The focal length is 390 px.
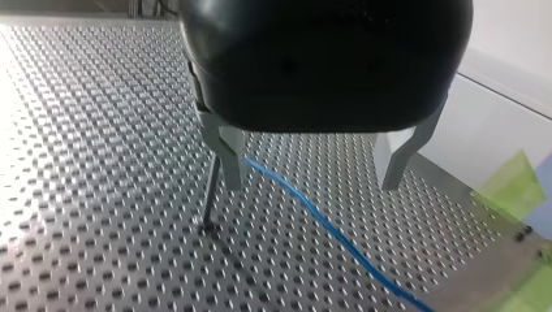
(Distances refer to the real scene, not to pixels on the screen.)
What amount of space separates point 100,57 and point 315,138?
370 millimetres

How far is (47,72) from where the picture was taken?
22.12 inches

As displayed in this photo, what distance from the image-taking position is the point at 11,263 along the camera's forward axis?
306mm

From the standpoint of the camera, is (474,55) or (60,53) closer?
(60,53)

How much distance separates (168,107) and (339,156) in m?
0.254

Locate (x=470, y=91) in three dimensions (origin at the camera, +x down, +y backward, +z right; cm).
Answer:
(-19.2, -99.2, 47.4)

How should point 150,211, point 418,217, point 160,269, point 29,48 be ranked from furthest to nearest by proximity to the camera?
point 29,48
point 418,217
point 150,211
point 160,269

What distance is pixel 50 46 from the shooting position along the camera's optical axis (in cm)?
63.1

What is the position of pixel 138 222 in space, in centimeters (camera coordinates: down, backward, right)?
(5.1, -37.3, -13.3)

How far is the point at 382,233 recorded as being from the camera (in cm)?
44.9

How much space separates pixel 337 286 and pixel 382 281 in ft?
0.159

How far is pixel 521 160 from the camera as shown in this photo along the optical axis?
0.547 m

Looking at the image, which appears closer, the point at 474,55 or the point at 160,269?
the point at 160,269

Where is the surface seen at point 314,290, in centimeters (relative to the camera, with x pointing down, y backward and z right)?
(11.1, -35.8, 3.1)

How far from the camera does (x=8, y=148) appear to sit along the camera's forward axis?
0.411 m

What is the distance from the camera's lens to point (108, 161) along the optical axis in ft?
1.425

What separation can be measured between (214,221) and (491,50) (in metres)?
0.958

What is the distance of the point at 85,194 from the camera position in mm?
386

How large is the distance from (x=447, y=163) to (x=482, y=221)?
0.566 m

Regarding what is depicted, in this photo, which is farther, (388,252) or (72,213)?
(388,252)

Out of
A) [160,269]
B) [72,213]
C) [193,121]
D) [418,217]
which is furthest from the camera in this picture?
[193,121]

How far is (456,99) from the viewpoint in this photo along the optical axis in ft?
3.343

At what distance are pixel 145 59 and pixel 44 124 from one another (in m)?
0.261
